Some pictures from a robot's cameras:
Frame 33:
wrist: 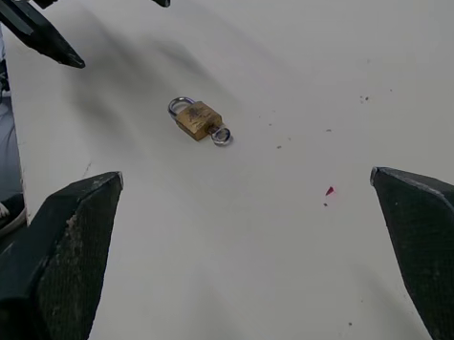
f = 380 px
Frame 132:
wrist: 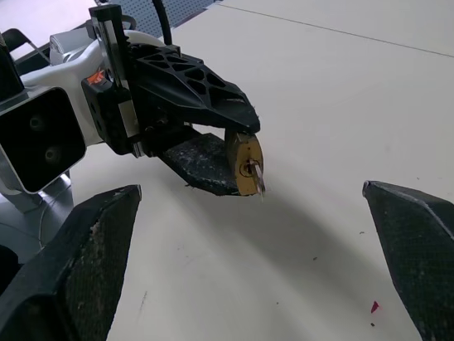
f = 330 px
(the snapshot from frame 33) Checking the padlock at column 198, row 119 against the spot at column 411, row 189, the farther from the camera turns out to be the padlock at column 198, row 119.
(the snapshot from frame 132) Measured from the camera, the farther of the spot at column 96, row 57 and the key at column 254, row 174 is the spot at column 96, row 57.
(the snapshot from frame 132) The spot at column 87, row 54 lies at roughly 16.1 centimeters from the camera.
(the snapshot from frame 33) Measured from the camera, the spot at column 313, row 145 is 23.1 centimeters away.
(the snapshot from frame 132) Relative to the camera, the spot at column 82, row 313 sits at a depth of 6.2 centimeters.
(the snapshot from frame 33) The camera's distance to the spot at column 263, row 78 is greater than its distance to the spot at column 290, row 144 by 4.1 centimeters.
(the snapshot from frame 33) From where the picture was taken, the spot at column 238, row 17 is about 32.8 centimeters away.
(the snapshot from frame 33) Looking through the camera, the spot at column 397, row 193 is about 9.3 centimeters away.
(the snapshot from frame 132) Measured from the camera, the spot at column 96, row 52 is 16.3 centimeters away.
